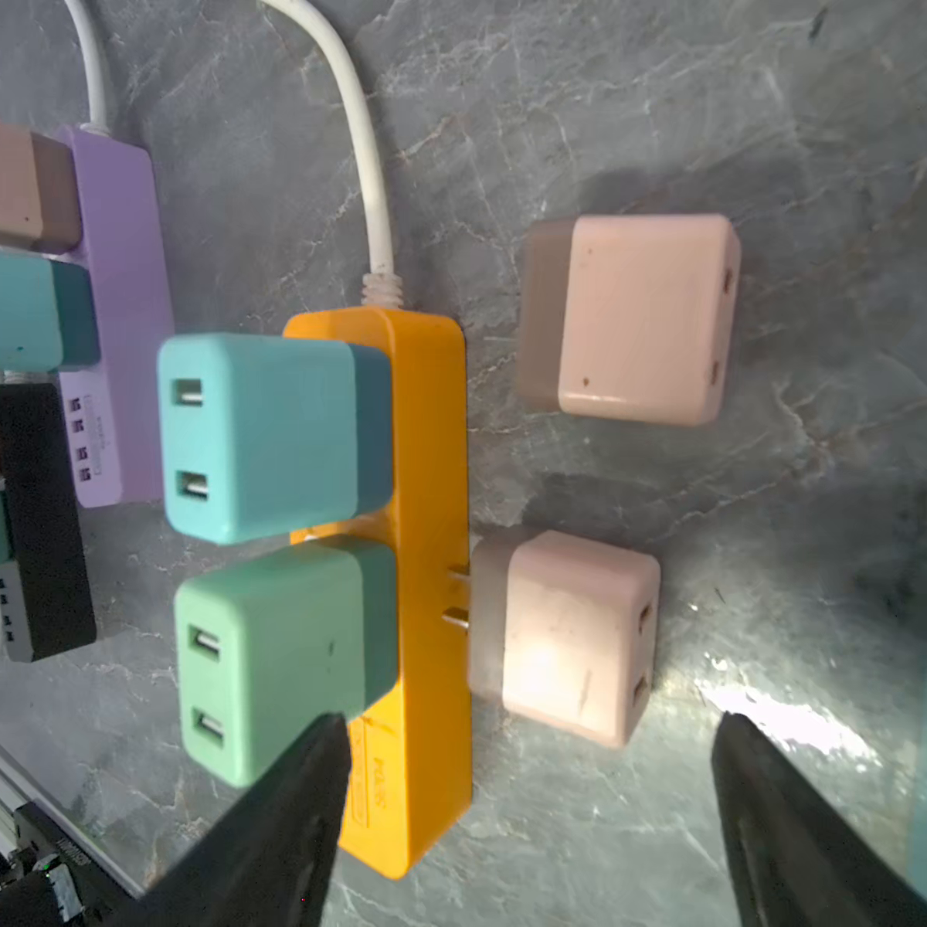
If this photo were rotated 90 degrees clockwise, would the green plug at column 276, row 650 end up nearer the top or bottom? top
If a portrait-mode effect kept the foreground crisp and blurred the background, which of the pink plug at column 570, row 634 or the black strip at column 41, row 522 would end up blurrier? the black strip
If a finger tracing straight across the picture must touch the green plug at column 276, row 650 before the black strip at column 41, row 522, does it start from the left or right? right
Which way should a virtual pan shift the view, left or right, so that the teal plug at column 261, row 433 drifts toward the edge? right
Scanning this photo from bottom to top, which of the green plug at column 276, row 650 or the teal plug at column 261, row 433 do you reach last? the teal plug
In a pixel editor, which arrow, right or left, would you hold to drag a marker placed on the black strip at column 41, row 522 over to the pink plug at column 570, row 634? right
